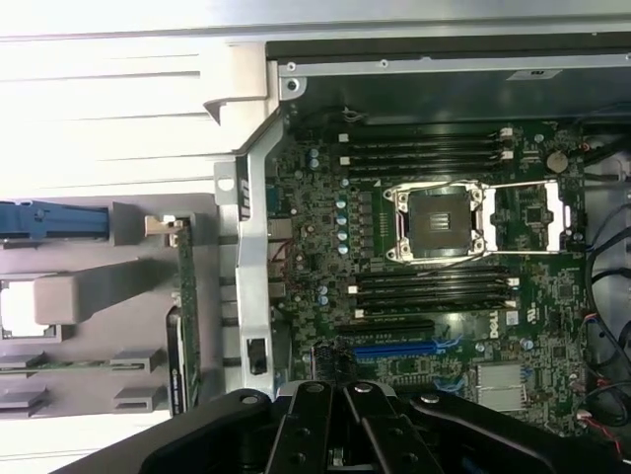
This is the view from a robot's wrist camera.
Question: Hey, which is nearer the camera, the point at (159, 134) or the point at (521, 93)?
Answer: In the comparison between the point at (159, 134) and the point at (521, 93), the closer to the camera is the point at (521, 93).

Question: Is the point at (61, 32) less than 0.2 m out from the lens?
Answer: No.

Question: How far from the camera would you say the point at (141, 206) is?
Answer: In camera coordinates, the point at (141, 206) has a depth of 0.366 m.

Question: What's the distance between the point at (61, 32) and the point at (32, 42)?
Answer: The point at (61, 32) and the point at (32, 42) sit about 0.030 m from each other.

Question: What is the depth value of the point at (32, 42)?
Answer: The depth of the point at (32, 42) is 0.363 m.

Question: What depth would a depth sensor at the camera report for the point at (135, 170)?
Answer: Looking through the camera, the point at (135, 170) is about 0.370 m away.

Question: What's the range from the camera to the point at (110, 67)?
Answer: In camera coordinates, the point at (110, 67) has a depth of 0.364 m.

